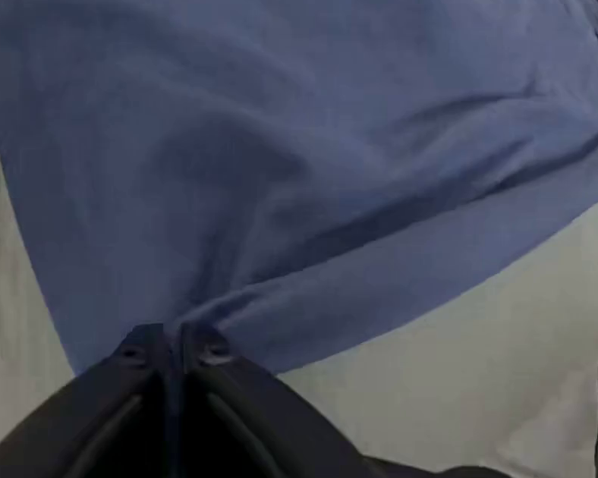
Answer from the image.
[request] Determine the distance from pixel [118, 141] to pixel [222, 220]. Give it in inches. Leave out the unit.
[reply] 2.1
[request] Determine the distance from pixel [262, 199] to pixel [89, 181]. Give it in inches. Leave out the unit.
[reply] 2.9
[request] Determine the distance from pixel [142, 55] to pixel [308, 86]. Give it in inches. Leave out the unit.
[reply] 3.2
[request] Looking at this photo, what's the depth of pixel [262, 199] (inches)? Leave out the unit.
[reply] 7.3
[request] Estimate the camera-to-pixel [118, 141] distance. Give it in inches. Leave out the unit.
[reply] 6.4
